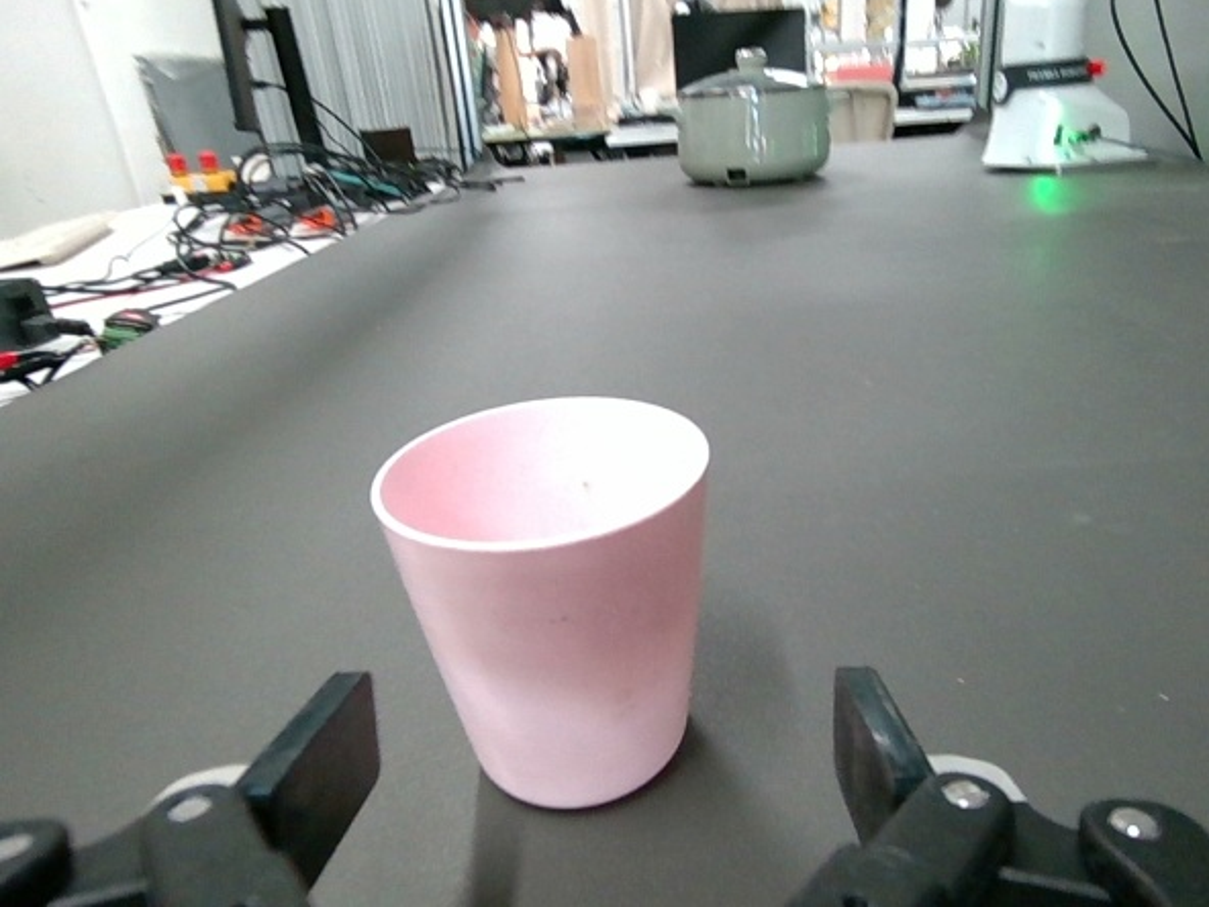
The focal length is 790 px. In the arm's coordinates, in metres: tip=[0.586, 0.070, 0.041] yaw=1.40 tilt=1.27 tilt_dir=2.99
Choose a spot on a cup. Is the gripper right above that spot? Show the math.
Cup: pixel (544, 593)
Going straight down, the gripper lands at: (610, 724)
Offset right in the picture ~ -0.009 m
Offset up in the picture ~ 0.000 m
Picture right, in the arm's axes = (cos(yaw), sin(yaw)) = (cos(1.40), sin(1.40)) = (0.170, 0.985)
Picture up, in the arm's axes = (-sin(yaw), cos(yaw)) = (-0.985, 0.170)
Move = offset right * picture right + offset up * picture up = -0.009 * (0.170, 0.985) + 0.000 * (-0.985, 0.170) = (-0.002, -0.009) m
Target = tip + move = (0.586, 0.070) + (-0.002, -0.009) = (0.584, 0.061) m
Distance to move = sqrt((-0.002)**2 + (-0.009)**2) = 0.009 m
Lined up (within 0.02 m)? 0.009 < 0.02, so yes
